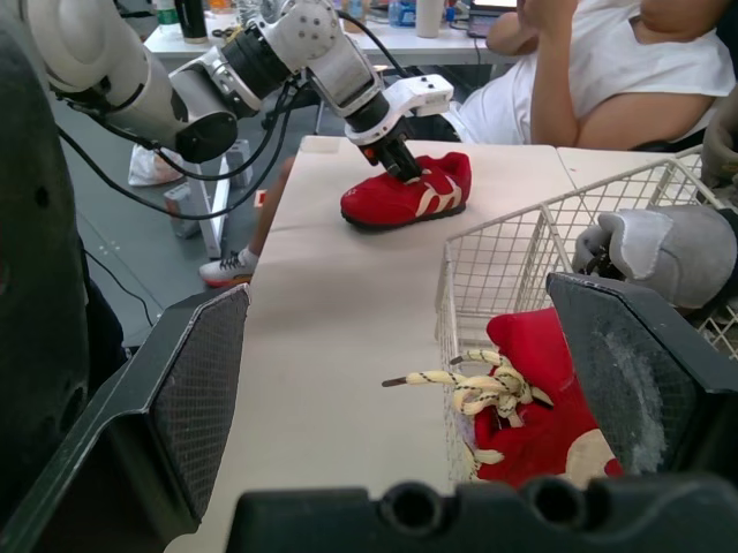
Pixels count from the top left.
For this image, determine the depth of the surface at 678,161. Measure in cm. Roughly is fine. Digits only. 28
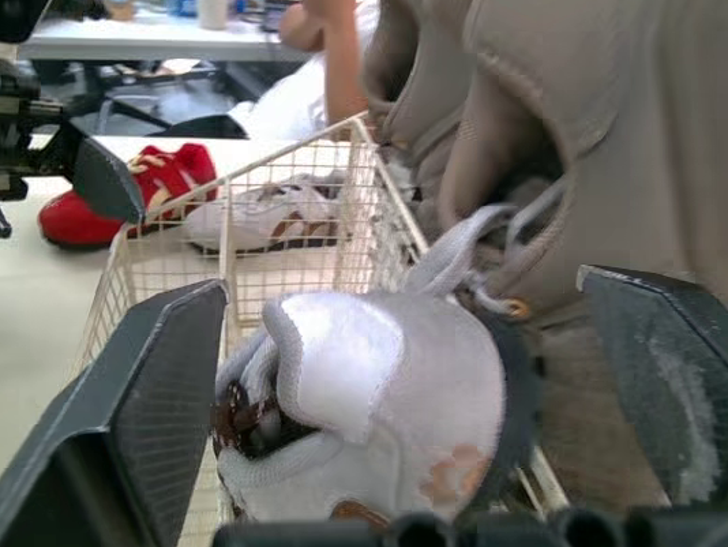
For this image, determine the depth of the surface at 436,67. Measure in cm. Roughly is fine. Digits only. 19
